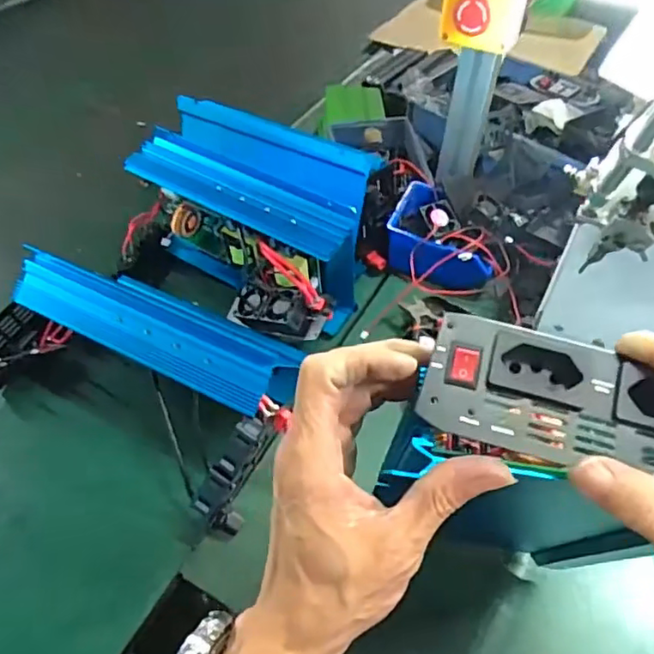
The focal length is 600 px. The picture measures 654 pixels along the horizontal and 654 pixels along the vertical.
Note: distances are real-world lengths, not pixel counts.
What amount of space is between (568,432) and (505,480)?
0.038 meters

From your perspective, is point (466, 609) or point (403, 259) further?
point (403, 259)

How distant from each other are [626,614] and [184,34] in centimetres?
183.9

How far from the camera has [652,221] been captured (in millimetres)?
471

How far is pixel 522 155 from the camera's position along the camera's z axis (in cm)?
82.1

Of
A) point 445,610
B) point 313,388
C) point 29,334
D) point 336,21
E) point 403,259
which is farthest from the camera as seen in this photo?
point 336,21

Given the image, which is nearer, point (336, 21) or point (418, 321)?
point (418, 321)

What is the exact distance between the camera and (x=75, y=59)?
5.088 feet

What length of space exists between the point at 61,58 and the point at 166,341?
1325mm

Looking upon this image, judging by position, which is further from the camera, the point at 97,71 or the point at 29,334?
the point at 97,71

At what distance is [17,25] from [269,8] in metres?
0.778

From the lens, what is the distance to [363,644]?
1.455 ft

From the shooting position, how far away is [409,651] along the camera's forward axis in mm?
453

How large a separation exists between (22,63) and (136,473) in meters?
1.303

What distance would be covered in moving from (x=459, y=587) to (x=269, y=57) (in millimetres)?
1870

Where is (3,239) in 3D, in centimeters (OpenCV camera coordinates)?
(-69.0, -18.8, 128.4)

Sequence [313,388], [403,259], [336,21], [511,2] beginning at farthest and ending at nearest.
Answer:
1. [336,21]
2. [403,259]
3. [511,2]
4. [313,388]

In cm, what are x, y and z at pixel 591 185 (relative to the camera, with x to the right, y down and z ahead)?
(20.3, -10.8, 46.0)

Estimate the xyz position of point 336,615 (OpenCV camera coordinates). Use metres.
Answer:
(0.004, 0.126, 0.261)

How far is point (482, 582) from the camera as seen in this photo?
19.45 inches

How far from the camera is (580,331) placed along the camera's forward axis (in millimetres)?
592

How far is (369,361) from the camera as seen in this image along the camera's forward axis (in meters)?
0.267

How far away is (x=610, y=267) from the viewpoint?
0.528m
